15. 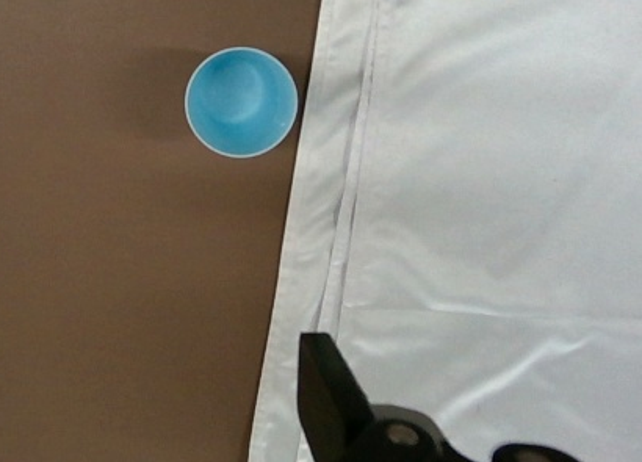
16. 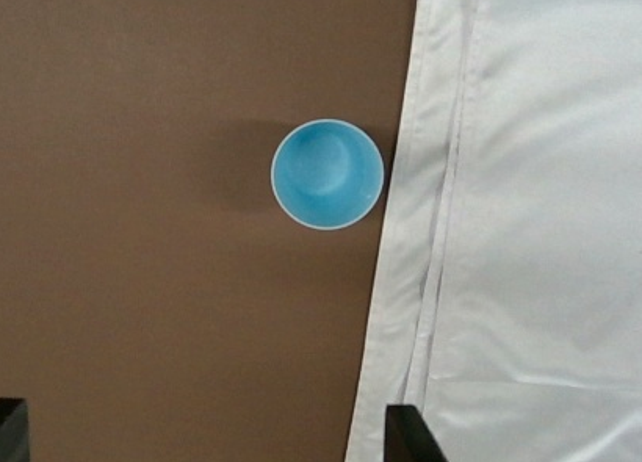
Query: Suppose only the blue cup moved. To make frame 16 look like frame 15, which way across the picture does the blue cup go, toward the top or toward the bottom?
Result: toward the top
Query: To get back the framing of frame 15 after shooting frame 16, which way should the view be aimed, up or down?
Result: down
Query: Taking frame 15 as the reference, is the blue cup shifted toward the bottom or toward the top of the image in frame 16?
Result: toward the bottom
